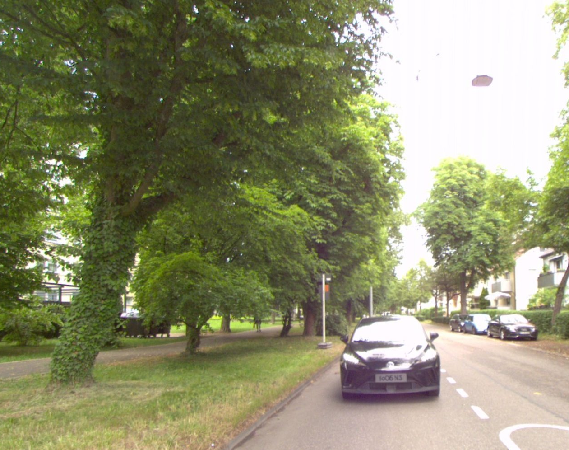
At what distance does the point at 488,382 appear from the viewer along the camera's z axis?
8002 millimetres

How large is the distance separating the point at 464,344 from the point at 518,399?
12.8 meters

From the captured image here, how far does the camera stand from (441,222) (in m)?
34.5

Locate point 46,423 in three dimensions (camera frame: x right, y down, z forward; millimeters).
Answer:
(-3075, 2646, 5878)

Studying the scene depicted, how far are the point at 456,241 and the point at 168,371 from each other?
1240 inches

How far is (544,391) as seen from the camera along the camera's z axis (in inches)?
269

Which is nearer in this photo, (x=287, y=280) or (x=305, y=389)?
(x=305, y=389)

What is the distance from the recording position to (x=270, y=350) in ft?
52.3

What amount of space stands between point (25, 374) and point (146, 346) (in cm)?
811

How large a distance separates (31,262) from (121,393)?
1255cm

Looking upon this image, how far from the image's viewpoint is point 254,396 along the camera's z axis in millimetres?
7402

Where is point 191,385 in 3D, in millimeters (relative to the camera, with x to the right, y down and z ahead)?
(-1797, 3189, 8349)

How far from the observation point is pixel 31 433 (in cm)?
539

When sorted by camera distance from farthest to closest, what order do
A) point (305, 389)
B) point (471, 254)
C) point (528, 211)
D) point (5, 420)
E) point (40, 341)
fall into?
point (471, 254)
point (40, 341)
point (528, 211)
point (305, 389)
point (5, 420)

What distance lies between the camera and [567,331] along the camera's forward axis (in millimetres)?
17207

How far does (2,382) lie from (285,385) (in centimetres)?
596

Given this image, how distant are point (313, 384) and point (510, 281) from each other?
41.4 m

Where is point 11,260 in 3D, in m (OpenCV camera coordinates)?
(-9.15, 1.48, 16.97)

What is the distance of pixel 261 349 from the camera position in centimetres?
1664

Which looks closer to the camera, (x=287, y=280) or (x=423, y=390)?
(x=423, y=390)

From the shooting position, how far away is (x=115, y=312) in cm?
710

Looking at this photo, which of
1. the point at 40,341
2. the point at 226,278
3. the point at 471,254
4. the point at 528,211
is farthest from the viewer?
the point at 471,254
